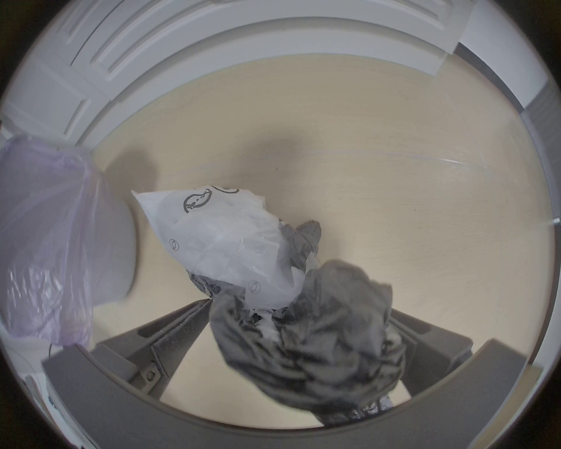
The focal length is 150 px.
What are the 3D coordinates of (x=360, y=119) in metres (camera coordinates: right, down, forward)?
(0.105, -0.138, 0.161)

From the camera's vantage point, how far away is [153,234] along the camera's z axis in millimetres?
175

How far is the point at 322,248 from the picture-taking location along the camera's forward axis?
0.145 m

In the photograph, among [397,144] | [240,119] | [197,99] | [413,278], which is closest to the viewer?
[413,278]

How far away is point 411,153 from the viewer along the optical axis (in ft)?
0.478

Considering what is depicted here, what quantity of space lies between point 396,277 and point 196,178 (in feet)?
0.859

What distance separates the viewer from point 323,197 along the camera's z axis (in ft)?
0.498

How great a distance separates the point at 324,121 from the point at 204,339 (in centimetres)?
30.7

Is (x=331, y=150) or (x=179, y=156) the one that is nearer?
(x=331, y=150)

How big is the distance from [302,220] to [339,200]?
43 millimetres

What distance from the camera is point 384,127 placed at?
6.12 inches

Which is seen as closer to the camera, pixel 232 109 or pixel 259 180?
pixel 259 180

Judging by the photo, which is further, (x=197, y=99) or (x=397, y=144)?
(x=197, y=99)

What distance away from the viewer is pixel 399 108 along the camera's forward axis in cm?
15.7

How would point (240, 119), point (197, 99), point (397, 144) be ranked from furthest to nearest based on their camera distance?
point (197, 99), point (240, 119), point (397, 144)

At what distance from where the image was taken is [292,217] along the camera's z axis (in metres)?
0.153

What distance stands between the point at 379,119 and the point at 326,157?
107mm

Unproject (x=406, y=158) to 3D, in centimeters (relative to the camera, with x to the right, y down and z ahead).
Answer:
(15.6, -8.2, 14.6)

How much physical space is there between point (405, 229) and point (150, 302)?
1.108 feet

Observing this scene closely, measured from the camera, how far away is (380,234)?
0.139m

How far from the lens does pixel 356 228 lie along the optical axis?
14.3 centimetres

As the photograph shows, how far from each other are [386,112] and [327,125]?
0.101m

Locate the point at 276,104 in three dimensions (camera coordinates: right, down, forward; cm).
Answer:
(-0.6, -17.0, 18.0)
